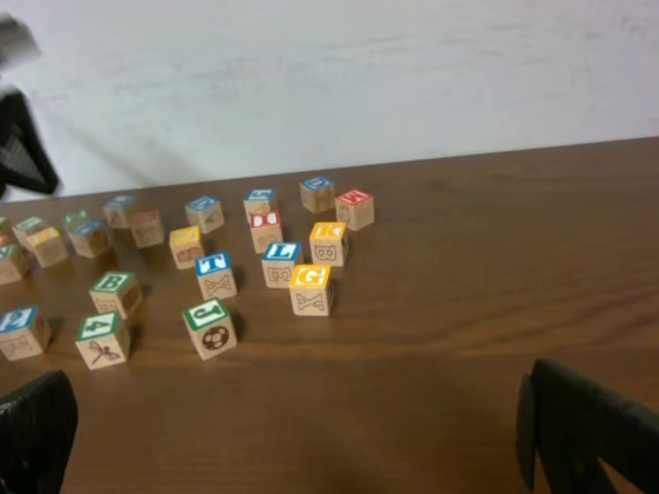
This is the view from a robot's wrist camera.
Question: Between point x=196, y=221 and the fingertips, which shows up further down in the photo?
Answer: the fingertips

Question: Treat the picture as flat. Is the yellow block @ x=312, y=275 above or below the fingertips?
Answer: above

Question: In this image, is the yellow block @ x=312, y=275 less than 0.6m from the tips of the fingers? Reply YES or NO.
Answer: YES

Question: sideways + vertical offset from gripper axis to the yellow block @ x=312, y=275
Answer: right: 0.015m, down: 0.098m

